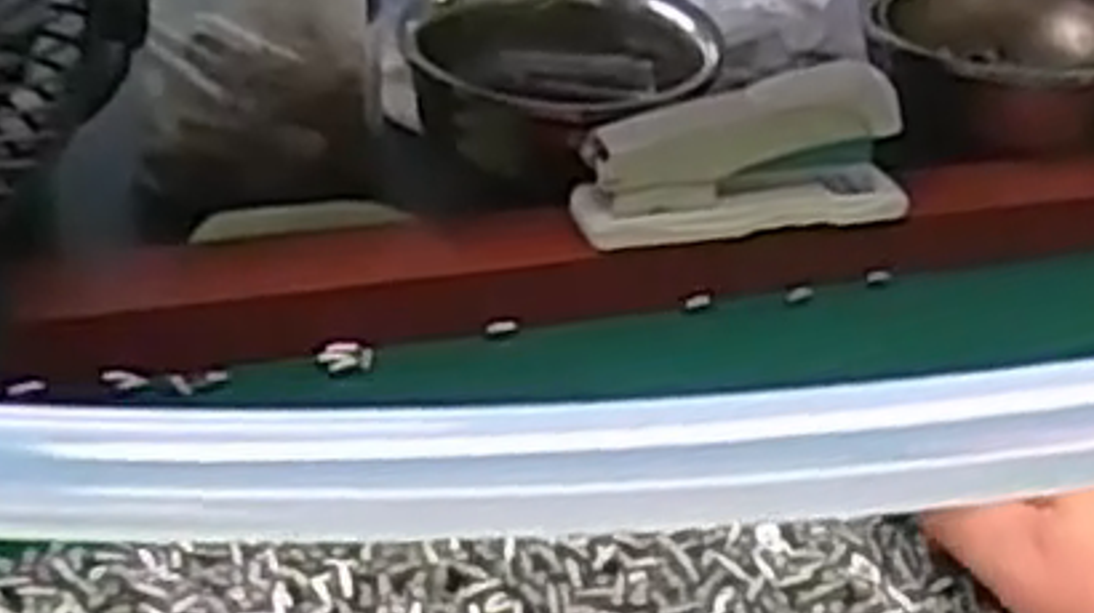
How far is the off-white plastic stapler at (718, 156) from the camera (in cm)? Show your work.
Edges: (585, 160), (902, 124)
Physical size: about 11.7 cm
Size in pixels = sqrt((902 - 585)^2 + (160 - 124)^2) = 319 px
Focal length: about 1670 px
Distance from the camera = focal length * physical size / size in pixels = 1670 * 11.7 / 319 = 61.3 cm
